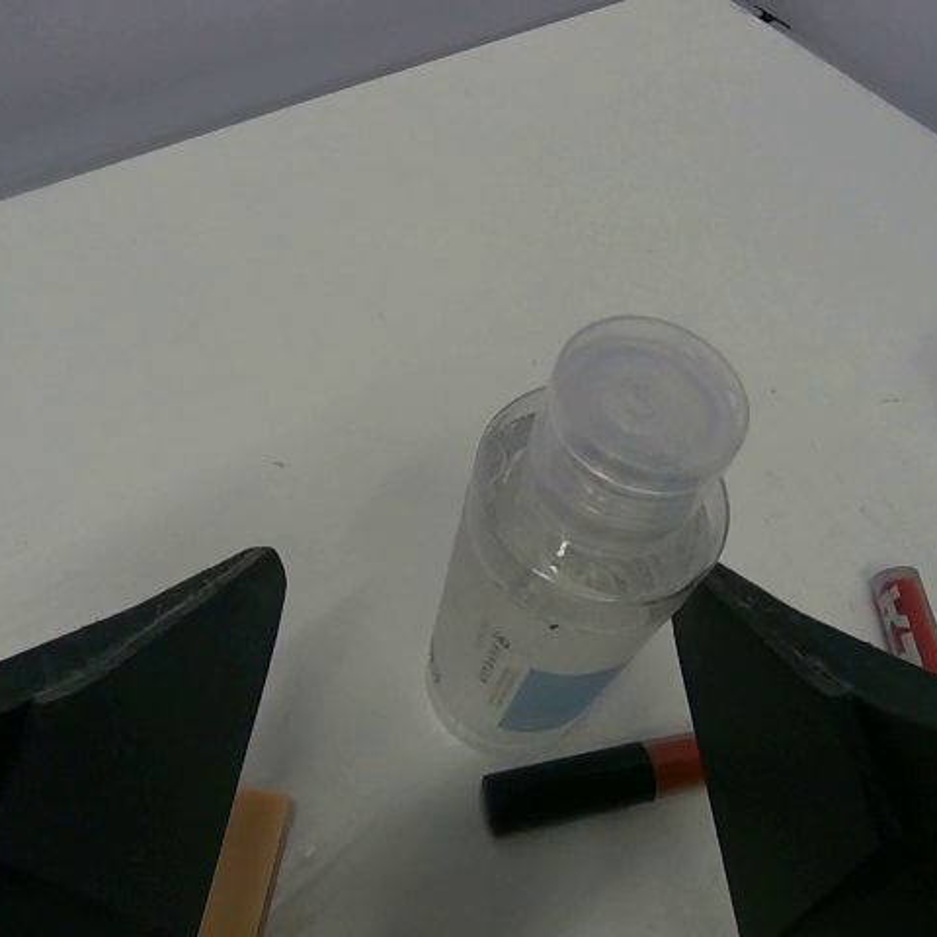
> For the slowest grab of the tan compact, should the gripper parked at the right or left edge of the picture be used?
right
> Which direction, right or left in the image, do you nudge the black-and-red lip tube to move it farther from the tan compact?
right
